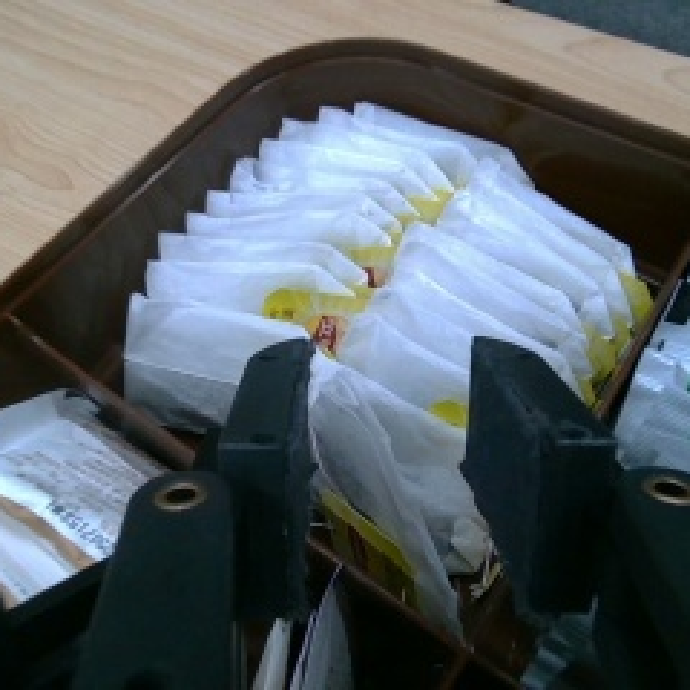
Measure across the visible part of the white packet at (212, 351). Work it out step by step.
Actual size ≈ 3.6 cm
Edges: (196, 428), (222, 307)
Size in the image = √((222 − 196)² + (428 − 307)²) = 124 px
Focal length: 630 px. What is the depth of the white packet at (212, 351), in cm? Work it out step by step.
Depth = focal length × actual size ÷ size in the image = 630 × 3.6 ÷ 124 = 18.3 cm
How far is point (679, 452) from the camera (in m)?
0.11
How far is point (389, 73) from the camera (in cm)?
18.7
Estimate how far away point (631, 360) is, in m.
0.13
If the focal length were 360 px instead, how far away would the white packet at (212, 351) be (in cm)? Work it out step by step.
Depth = focal length × actual size ÷ size in the image = 360 × 3.6 ÷ 124 = 10.5 cm
